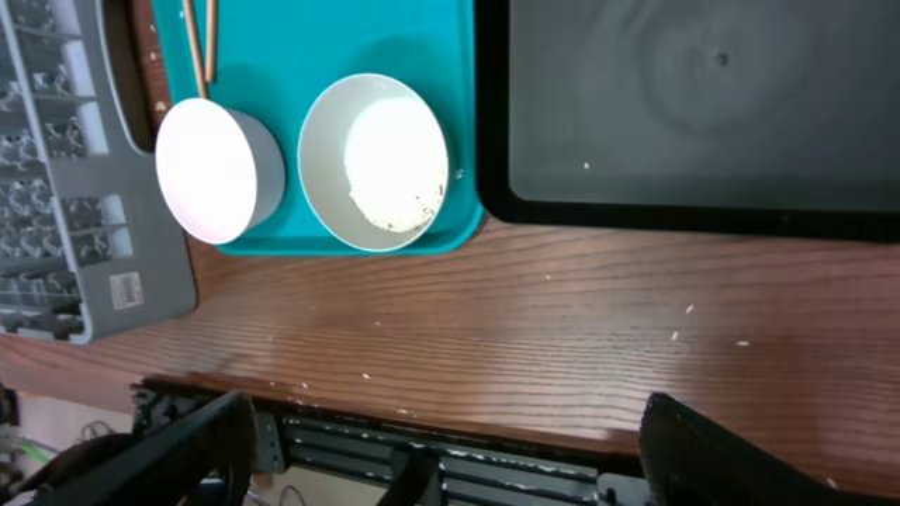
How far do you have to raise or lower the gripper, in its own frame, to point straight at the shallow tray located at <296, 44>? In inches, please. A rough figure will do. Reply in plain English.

The gripper's vertical error to the shallow tray located at <296, 44>, expressed in its own frame, is 3 inches up.

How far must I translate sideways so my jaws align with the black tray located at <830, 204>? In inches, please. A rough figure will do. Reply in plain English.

The off-center distance of the black tray located at <830, 204> from the gripper centerline is 8 inches to the right.

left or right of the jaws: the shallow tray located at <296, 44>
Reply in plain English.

To reach the shallow tray located at <296, 44>, the hand has to go left.

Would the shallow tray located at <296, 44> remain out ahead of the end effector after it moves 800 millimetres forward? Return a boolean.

false

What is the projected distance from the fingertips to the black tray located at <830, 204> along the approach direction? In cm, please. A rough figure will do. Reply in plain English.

Moving straight along its axis, the tool tip reaches the level of the black tray located at <830, 204> after 17 centimetres.

